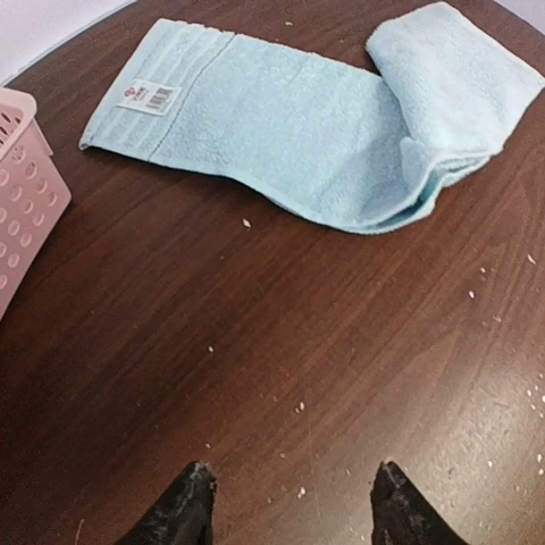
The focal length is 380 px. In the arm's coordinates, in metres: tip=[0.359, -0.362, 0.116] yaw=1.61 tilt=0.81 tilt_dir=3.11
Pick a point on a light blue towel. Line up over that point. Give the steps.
Light blue towel: pixel (353, 148)
Going straight down, the gripper lands at: (275, 455)
Offset right in the image ≈ 0.051 m
Offset up in the image ≈ 0.198 m
Image right, in the arm's axes = (cos(yaw), sin(yaw)) = (cos(1.61), sin(1.61)) = (-0.039, 0.999)
Image up, in the arm's axes = (-sin(yaw), cos(yaw)) = (-0.999, -0.039)
Move = offset right × image right + offset up × image up = 0.051 × (-0.039, 0.999) + 0.198 × (-0.999, -0.039) = (-0.200, 0.043) m
New position = tip + move = (0.359, -0.362) + (-0.200, 0.043) = (0.159, -0.319) m
Distance to move = √((-0.200)² + 0.043²) = 0.205 m
Already lined up (within 0.02 m)? 0.205 ≥ 0.02, so no
